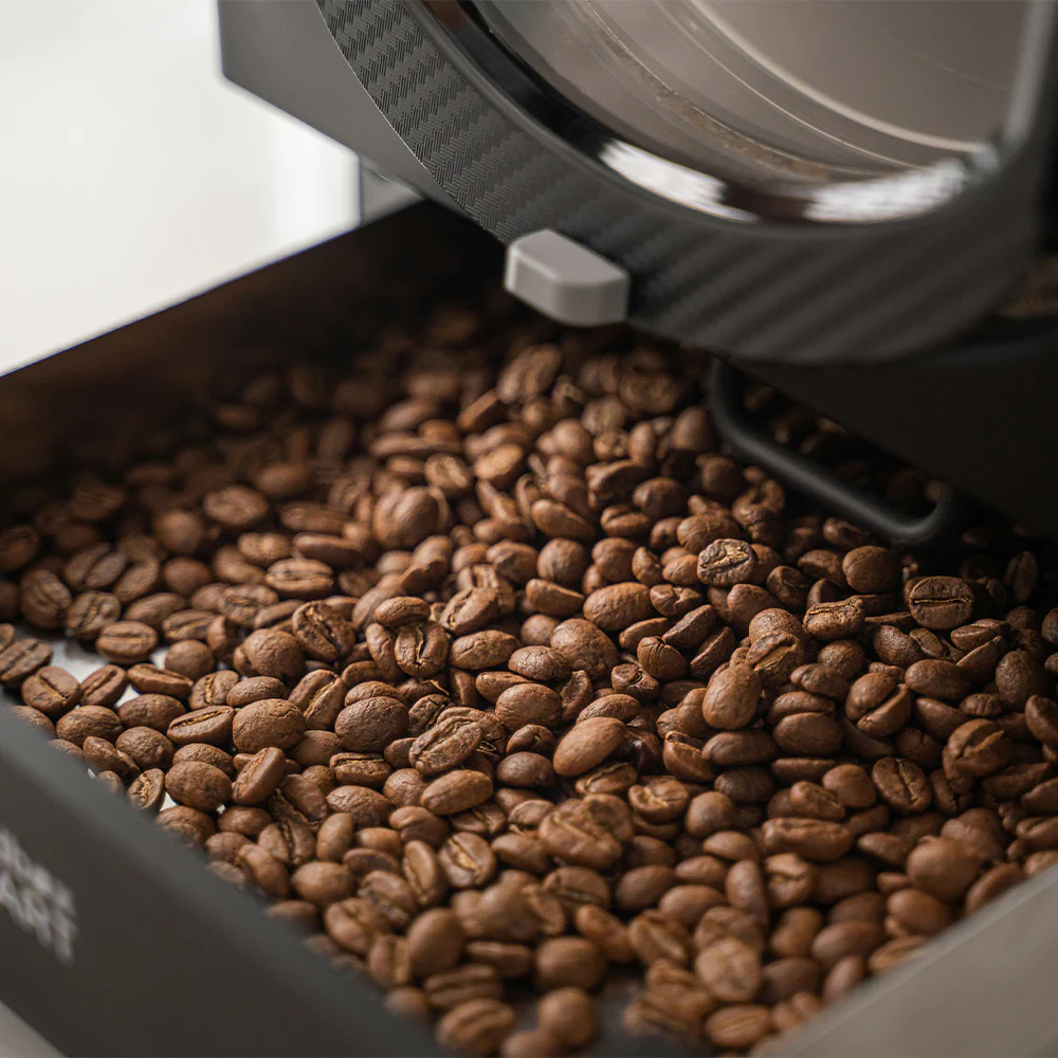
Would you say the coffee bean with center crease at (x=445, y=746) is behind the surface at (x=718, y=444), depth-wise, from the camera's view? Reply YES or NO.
NO
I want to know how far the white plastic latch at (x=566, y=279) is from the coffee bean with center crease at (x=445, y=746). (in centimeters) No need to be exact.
7 cm
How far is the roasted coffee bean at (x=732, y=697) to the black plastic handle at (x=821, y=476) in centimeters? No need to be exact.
5 cm
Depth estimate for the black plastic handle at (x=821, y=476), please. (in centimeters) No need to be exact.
33 cm
